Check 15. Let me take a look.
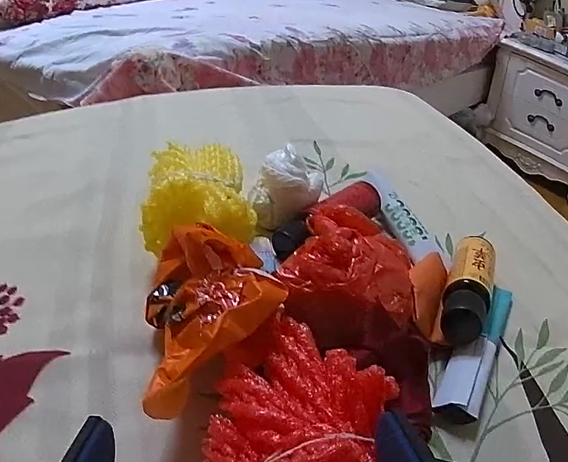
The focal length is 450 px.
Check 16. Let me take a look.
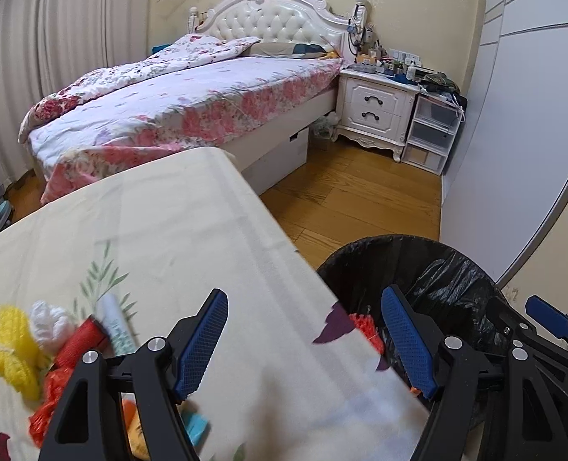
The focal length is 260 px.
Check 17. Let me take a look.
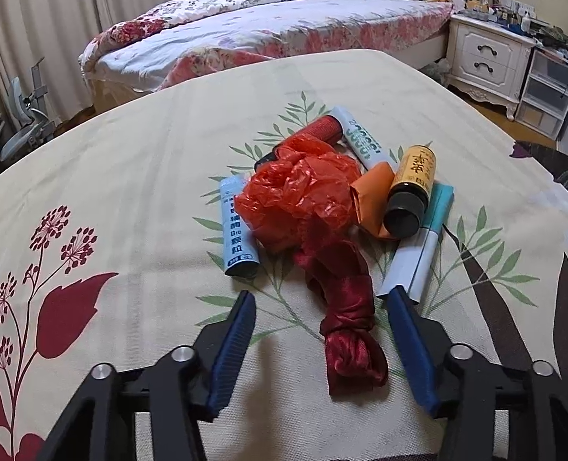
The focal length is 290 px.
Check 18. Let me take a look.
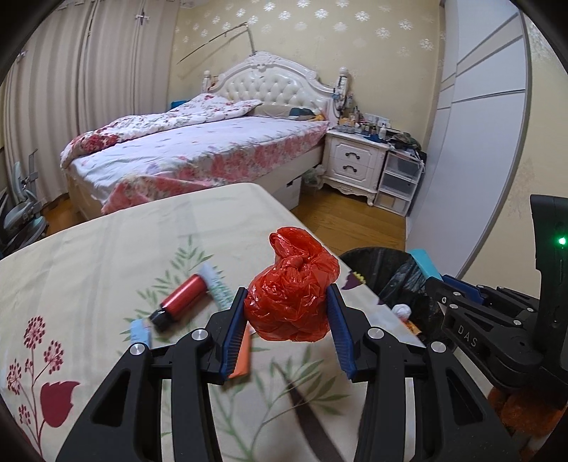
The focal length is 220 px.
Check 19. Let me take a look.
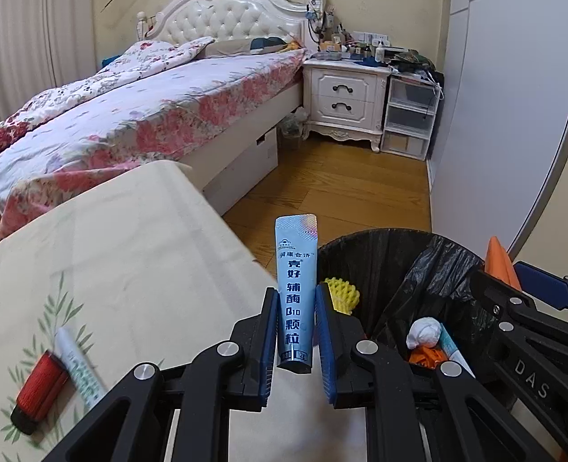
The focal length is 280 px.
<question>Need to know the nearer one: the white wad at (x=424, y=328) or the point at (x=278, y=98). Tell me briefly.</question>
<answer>The white wad at (x=424, y=328) is nearer the lens.</answer>
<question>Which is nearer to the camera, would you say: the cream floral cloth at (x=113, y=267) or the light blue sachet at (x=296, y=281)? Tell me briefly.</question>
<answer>The light blue sachet, it seems.</answer>
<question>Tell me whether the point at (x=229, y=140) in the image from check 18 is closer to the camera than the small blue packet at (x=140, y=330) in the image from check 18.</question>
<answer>no</answer>
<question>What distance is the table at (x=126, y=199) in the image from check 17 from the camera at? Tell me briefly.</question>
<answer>Maybe 0.214 m.</answer>
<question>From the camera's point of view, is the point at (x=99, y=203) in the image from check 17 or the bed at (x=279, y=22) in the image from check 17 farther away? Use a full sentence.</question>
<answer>The bed at (x=279, y=22) in the image from check 17 is more distant.</answer>
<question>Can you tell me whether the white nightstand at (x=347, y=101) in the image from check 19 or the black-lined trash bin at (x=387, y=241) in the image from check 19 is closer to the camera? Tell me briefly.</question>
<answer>The black-lined trash bin is closest.</answer>
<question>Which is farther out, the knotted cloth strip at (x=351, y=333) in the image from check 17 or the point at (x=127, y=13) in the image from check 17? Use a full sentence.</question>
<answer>That would be the point at (x=127, y=13) in the image from check 17.</answer>
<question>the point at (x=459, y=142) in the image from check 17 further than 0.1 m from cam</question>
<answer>yes</answer>
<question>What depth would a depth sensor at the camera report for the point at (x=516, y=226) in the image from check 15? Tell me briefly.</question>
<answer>Depth: 0.284 m.</answer>
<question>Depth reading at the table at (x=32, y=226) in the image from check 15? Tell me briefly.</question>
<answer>Its depth is about 0.252 m.</answer>
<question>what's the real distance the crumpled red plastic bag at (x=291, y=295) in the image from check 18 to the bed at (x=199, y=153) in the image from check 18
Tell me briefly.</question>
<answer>My estimate is 0.747 m.</answer>
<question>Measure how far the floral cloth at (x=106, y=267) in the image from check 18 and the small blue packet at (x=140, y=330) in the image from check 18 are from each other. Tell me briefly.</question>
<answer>Roughly 0.130 m in a straight line.</answer>
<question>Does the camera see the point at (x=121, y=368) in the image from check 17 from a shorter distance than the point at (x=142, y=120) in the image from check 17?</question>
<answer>yes</answer>
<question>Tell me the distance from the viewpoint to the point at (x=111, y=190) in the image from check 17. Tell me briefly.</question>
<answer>That's 0.227 m.</answer>
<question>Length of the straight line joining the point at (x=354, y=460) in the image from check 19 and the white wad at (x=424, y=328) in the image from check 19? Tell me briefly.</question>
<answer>It's about 0.220 m.</answer>
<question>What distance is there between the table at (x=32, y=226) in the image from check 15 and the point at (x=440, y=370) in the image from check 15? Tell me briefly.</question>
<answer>It's about 0.245 m.</answer>
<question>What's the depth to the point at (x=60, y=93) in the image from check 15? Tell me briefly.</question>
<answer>It's 0.696 m away.</answer>
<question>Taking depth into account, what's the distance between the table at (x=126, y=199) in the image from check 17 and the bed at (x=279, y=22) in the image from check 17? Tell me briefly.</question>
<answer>Just about 0.754 m.</answer>
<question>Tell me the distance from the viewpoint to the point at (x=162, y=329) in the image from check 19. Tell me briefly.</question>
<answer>Depth: 0.163 m.</answer>
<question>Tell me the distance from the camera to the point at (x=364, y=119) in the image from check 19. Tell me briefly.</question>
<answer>Around 1.581 m.</answer>
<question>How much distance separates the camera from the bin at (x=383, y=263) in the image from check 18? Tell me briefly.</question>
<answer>0.420 m, roughly.</answer>
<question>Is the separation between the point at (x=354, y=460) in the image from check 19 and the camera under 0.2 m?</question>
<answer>yes</answer>
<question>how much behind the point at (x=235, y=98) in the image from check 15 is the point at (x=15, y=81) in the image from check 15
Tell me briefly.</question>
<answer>Roughly 0.404 m farther from the camera.</answer>
